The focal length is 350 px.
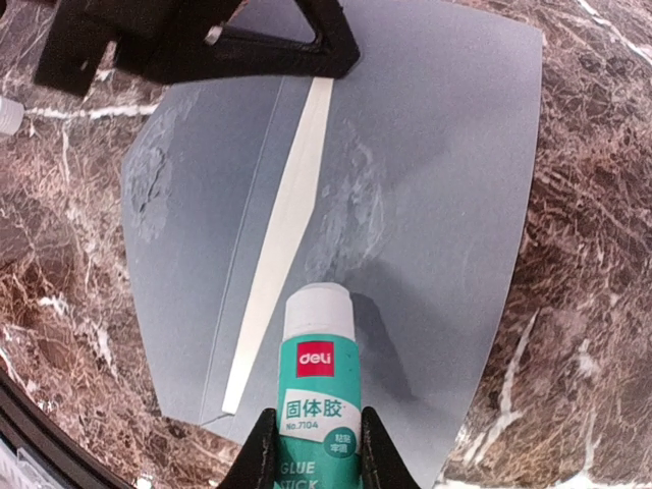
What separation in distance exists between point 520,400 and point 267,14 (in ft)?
0.686

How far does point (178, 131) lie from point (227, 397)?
12.2cm

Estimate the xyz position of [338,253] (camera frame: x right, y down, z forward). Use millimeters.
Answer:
(8, 3, 133)

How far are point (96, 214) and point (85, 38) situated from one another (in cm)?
13.2

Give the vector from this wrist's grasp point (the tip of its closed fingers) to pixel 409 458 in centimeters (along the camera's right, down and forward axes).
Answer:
(3.9, 3.9, 3.3)

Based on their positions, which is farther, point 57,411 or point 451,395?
point 57,411

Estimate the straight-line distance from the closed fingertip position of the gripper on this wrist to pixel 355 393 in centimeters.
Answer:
1.9

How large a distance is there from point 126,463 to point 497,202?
23.0 centimetres

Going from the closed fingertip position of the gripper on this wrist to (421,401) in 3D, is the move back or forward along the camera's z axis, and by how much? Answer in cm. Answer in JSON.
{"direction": "forward", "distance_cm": 3.2}

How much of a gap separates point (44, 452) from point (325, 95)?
29.2 centimetres

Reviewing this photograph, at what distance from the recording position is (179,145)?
14.7 centimetres

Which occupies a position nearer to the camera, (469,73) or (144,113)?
(469,73)

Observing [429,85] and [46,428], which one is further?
[46,428]

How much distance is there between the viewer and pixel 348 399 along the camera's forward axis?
8.1 cm

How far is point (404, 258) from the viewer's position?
129 mm

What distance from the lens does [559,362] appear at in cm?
11.7

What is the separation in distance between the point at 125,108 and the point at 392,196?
0.142 metres

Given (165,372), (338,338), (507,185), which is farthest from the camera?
(165,372)

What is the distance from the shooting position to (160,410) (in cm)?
14.8

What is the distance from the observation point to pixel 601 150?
0.115 meters

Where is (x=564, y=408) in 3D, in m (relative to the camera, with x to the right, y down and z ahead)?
(0.109, 0.072, 0.115)

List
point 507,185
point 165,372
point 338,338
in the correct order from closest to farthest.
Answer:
point 338,338, point 507,185, point 165,372

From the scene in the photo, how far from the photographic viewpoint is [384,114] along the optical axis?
0.432 feet

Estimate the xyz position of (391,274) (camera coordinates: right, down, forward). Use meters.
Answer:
(0.028, 0.011, 0.129)

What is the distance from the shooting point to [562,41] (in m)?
0.118

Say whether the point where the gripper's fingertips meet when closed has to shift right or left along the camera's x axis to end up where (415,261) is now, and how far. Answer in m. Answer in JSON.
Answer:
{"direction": "right", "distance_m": 0.037}

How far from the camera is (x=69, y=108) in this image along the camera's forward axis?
0.165 m
